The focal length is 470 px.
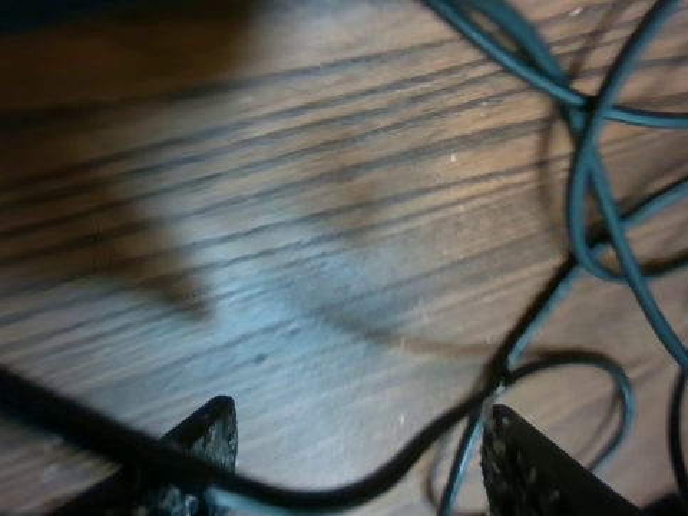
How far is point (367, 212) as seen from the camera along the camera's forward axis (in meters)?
0.103

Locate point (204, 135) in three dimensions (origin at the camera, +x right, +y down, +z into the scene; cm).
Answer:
(-2.4, -2.2, 8.3)

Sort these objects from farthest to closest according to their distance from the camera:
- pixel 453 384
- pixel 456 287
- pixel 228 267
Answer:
pixel 453 384
pixel 456 287
pixel 228 267

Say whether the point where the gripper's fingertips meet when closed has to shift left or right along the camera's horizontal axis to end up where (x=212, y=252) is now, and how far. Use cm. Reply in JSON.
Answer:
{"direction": "left", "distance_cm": 3.0}

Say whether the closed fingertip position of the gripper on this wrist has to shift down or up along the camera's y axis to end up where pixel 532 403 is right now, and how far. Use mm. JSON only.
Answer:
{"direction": "down", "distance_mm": 23}

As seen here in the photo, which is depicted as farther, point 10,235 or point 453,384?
point 453,384

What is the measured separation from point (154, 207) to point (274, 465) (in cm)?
9.4

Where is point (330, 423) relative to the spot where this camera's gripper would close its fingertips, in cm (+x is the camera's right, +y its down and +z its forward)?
(-0.8, 1.7, 4.7)

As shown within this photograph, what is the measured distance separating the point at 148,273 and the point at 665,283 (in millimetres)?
170

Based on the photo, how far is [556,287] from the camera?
14.1 centimetres

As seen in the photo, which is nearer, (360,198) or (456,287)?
(360,198)

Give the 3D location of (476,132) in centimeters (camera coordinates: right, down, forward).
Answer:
(2.9, -2.7, 10.0)

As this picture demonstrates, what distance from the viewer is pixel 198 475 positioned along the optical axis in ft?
0.244

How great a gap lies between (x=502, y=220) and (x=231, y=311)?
0.070 meters

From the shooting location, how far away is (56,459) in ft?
0.375

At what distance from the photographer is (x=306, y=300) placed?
0.366 ft

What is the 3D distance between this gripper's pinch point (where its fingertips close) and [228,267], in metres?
0.043

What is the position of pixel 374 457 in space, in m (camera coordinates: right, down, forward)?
(0.011, 0.070, 0.162)

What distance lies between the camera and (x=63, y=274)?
0.292 feet

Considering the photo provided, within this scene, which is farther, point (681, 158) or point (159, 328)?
point (681, 158)

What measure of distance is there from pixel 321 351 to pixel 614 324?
11.4cm

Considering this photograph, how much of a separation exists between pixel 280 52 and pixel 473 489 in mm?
200

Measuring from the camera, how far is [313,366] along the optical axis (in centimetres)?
12.5

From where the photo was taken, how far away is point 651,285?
0.526ft

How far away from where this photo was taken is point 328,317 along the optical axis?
0.385 feet

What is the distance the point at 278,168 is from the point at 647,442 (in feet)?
0.891

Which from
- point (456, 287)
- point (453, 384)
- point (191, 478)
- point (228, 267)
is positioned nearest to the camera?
point (191, 478)
